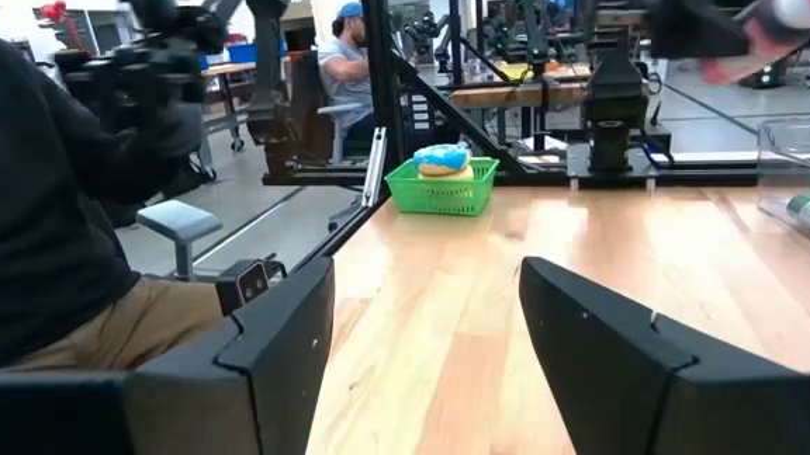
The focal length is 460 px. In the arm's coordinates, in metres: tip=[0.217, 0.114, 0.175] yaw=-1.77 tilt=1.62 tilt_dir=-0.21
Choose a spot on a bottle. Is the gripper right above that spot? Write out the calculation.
Bottle: at (781, 20)
Where the gripper would land: below the picture
Error right in the picture ≈ 0.248 m
Error up in the picture ≈ 0.214 m
Picture right, in the arm's axes = (cos(yaw), sin(yaw)) = (cos(-1.77), sin(-1.77)) = (-0.198, -0.980)
Picture up, in the arm's axes = (-sin(yaw), cos(yaw)) = (0.980, -0.198)
Move = error right · picture right + error up · picture up = 0.248 · (-0.198, -0.980) + 0.214 · (0.980, -0.198) = (0.161, -0.285) m
New position = tip + move = (0.217, 0.114) + (0.161, -0.285) = (0.378, -0.171) m
Length of the move = √(0.161² + (-0.285)²) = 0.327 m
Lined up (within 0.02 m)? 0.327 ≥ 0.02, so no
